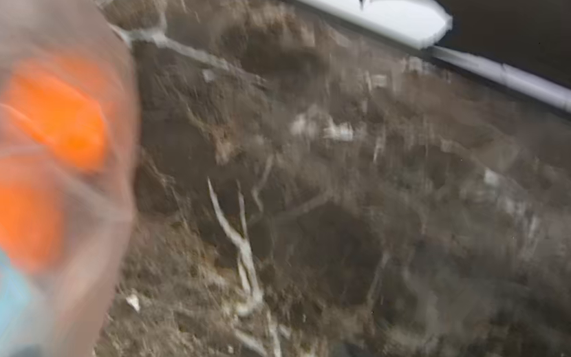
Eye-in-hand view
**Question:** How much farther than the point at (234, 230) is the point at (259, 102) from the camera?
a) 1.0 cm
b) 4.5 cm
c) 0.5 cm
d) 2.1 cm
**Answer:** b)

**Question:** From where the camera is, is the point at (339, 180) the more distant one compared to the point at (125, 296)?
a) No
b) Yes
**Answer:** b)

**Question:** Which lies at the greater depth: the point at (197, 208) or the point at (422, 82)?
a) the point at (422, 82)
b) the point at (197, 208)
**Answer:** a)

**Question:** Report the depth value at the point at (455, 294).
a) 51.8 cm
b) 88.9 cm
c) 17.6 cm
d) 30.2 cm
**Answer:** d)

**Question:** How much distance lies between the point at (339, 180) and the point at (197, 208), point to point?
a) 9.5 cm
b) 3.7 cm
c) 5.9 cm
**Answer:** a)

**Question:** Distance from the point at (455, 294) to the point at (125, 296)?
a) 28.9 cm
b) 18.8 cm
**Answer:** b)

